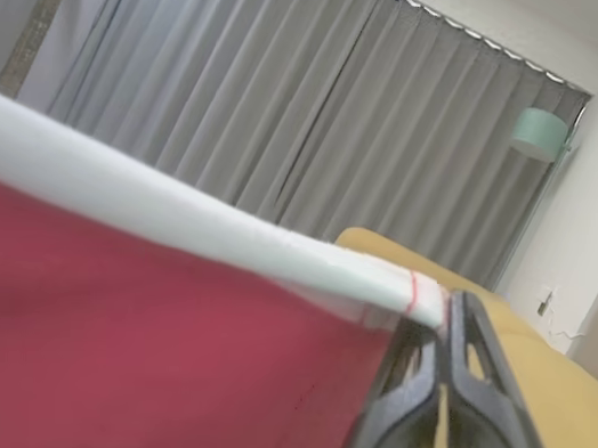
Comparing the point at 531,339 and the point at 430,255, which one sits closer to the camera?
the point at 531,339

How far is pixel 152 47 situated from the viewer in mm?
4062

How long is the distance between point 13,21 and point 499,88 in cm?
283.1

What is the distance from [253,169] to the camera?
12.760 feet

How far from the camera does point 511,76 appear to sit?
3.60 m

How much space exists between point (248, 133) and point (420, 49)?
1259mm

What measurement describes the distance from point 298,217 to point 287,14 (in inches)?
52.25

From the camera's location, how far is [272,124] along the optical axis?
12.776 feet

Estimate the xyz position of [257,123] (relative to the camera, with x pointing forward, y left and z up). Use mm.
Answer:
(3895, 251, 650)

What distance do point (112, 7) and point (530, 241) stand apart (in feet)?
10.01

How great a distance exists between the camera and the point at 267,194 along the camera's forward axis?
12.673 ft

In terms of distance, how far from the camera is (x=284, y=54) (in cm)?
388.1

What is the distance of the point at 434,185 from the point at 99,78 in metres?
2.28

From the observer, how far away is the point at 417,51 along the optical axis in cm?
372.3

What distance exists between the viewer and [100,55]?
4109 mm

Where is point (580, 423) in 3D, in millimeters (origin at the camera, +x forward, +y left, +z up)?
(648, -355, -257)

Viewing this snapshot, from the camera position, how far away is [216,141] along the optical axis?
3943 mm

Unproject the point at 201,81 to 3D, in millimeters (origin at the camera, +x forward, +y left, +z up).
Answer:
(3979, 603, 920)

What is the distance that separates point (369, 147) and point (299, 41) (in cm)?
82.3

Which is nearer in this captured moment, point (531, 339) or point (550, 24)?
point (531, 339)
